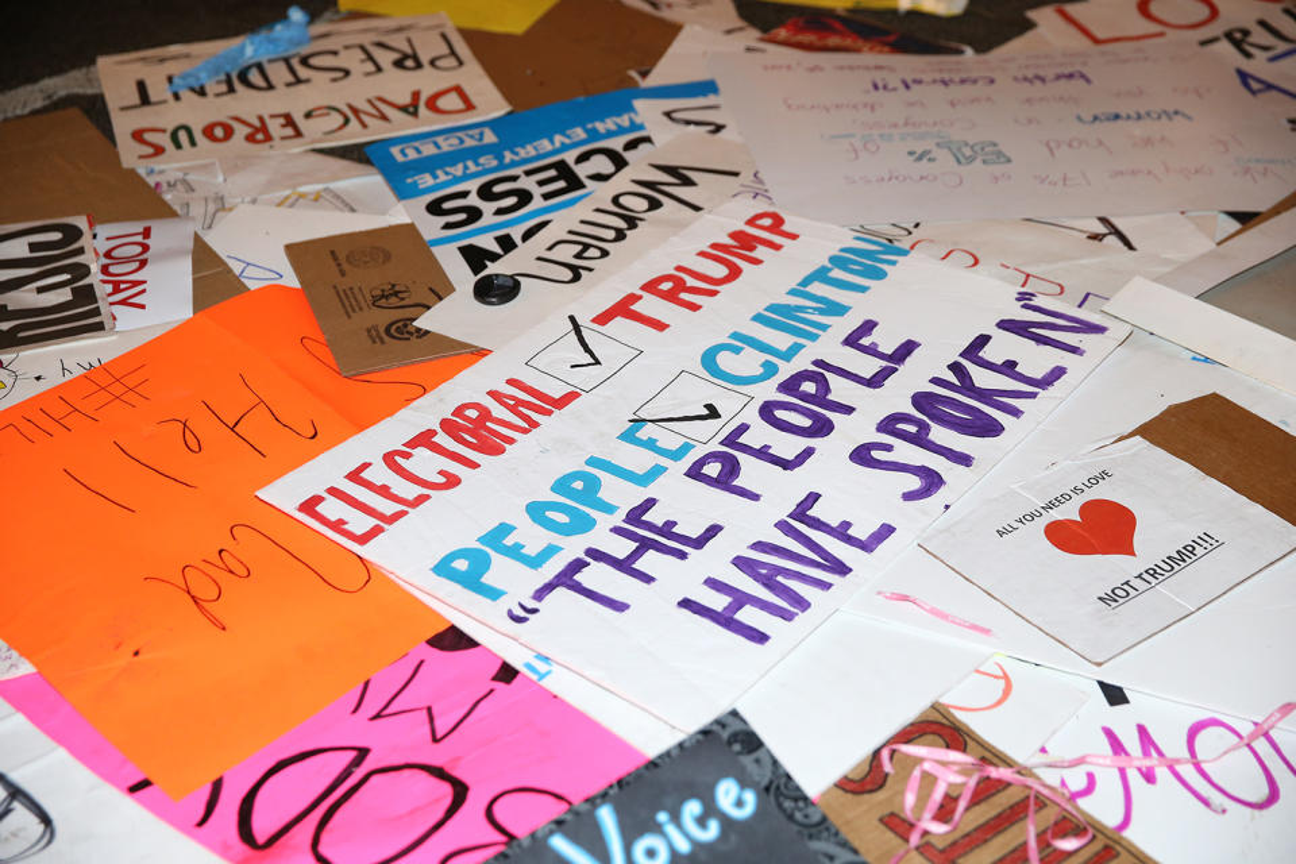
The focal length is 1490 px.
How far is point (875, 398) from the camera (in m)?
1.39
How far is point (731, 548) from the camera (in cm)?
126.1
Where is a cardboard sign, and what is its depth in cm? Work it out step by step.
Location: (698, 452)
Opposite edges: (313, 527), (1117, 331)
Size in pixels = √((1117 - 313)² + (527 - 331)²) = 828 px
Actual size ≈ 75.0 cm
Distance from the camera = focal length · actual size / size in pixels = 1490 · 75.0 / 828 = 135.0 cm
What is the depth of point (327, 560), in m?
1.29
